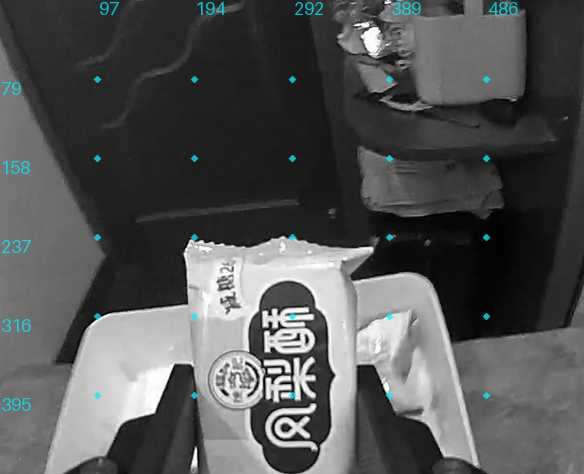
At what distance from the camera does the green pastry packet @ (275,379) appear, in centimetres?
10.6 cm
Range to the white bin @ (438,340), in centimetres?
35.5 cm
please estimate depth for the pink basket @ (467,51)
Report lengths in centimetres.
64.0 cm
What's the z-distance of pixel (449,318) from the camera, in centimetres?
107.1 cm
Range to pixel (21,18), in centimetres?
109.7 cm
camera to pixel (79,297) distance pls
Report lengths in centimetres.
146.6 cm
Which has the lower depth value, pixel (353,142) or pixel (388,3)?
Pixel (388,3)
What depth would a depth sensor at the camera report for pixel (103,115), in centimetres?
130.0 cm
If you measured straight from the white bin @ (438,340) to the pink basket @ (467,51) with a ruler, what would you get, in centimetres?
47.2 cm
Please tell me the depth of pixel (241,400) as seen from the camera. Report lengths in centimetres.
10.5 cm
